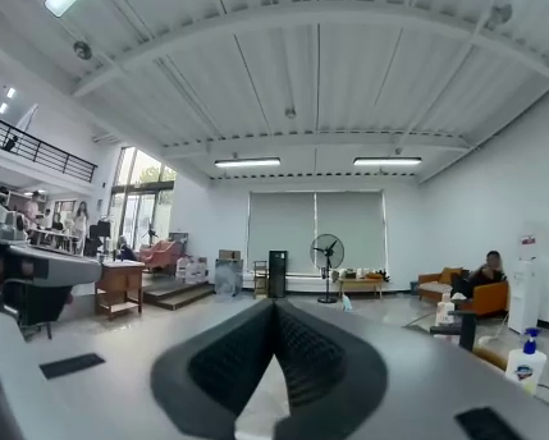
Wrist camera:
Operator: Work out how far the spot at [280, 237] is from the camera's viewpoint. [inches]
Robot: 184.0
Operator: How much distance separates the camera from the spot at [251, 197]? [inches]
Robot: 194.7
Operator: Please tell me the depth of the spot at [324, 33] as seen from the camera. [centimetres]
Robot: 116.4
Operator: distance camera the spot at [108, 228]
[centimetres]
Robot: 575.5
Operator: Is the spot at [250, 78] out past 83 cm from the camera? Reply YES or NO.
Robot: YES
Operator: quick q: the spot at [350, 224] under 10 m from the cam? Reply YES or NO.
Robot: YES
